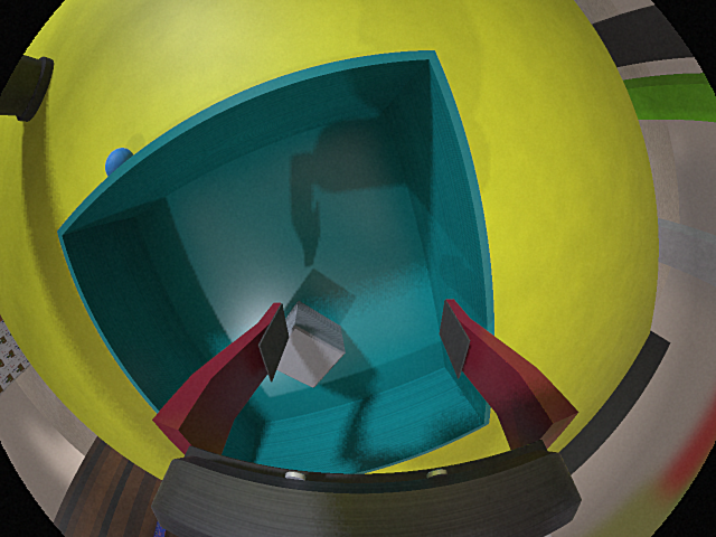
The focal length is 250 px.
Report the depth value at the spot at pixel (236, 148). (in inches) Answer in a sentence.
In camera coordinates, the spot at pixel (236, 148) has a depth of 4.8 inches.
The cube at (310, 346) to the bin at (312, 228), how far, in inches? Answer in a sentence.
Between the cube at (310, 346) and the bin at (312, 228), the distance is 3.1 inches.
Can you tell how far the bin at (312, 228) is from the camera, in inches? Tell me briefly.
The camera depth at the bin at (312, 228) is 6.5 inches.
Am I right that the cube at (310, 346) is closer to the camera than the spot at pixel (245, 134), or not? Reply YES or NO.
NO
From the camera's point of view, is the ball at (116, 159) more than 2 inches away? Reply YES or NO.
YES
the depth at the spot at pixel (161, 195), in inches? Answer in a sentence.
From the viewpoint of this photo, the spot at pixel (161, 195) is 5.1 inches away.
